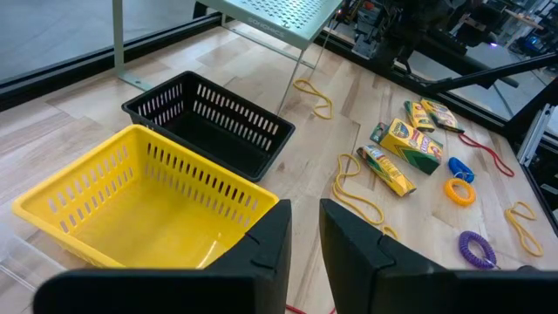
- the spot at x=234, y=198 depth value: 25 centimeters.
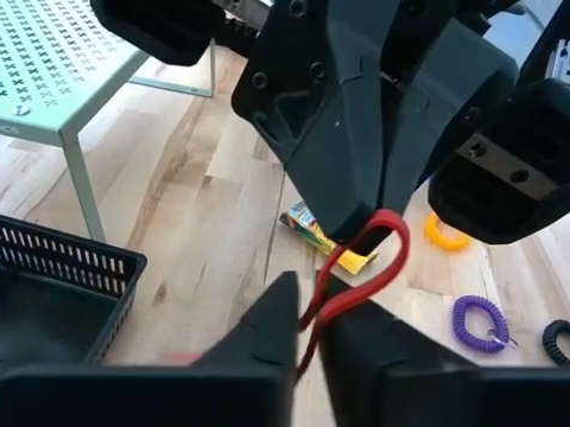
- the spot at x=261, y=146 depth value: 47 centimeters.
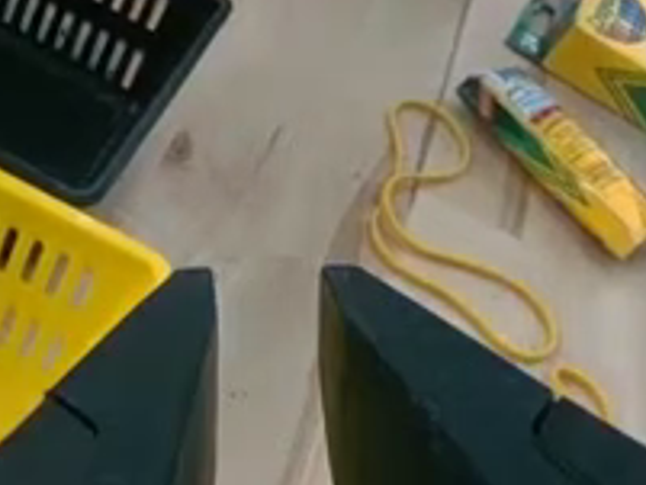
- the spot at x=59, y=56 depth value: 34 centimeters.
